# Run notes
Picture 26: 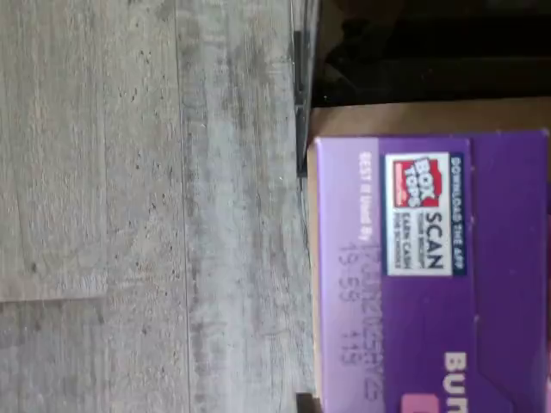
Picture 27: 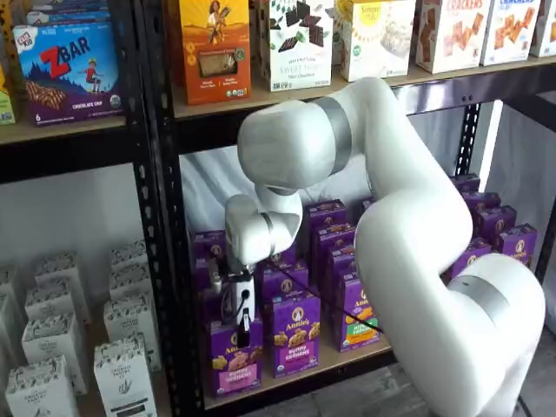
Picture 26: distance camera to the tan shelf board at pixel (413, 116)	31.1 cm
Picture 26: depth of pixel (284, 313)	37.6 cm
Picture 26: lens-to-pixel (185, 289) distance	37.7 cm
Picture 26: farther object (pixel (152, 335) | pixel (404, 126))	pixel (152, 335)
